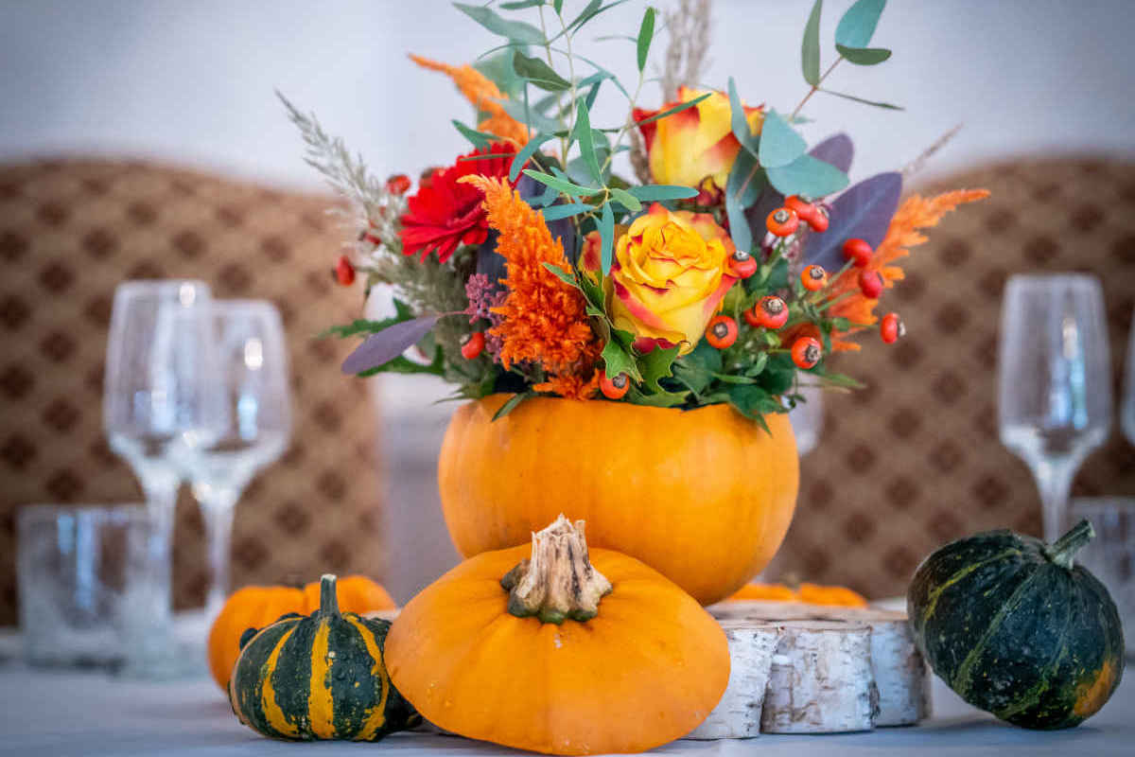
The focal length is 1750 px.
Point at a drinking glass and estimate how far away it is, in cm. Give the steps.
Location: (244, 422)
Opposite edges: (208, 618), (260, 302)
Size in pixels = √((260 - 208)² + (618 - 302)²) = 320 px
Real size ≈ 20.2 cm
Distance from the camera = focal length · real size / size in pixels = 1750 · 20.2 / 320 = 110.5 cm
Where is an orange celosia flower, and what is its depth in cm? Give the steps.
Location: (539, 299)
Opposite edges: (492, 178), (575, 398)
Size in pixels = √((575 - 492)² + (398 - 178)²) = 235 px
Real size ≈ 9.8 cm
Distance from the camera = focal length · real size / size in pixels = 1750 · 9.8 / 235 = 73.0 cm
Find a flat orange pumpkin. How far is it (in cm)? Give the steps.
Location: (625, 483)
Opposite edges: (438, 462), (793, 502)
Size in pixels = √((793 - 438)² + (502 - 462)²) = 357 px
Real size ≈ 15.7 cm
Distance from the camera = focal length · real size / size in pixels = 1750 · 15.7 / 357 = 77.0 cm
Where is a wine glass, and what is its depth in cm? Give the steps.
Location: (160, 431)
Opposite edges: (149, 676), (164, 280)
Size in pixels = √((164 - 149)² + (676 - 280)²) = 396 px
Real size ≈ 24.1 cm
Distance from the camera = focal length · real size / size in pixels = 1750 · 24.1 / 396 = 106.5 cm
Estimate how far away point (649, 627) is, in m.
0.692
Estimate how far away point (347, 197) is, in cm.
79.6
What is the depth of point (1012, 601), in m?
0.733
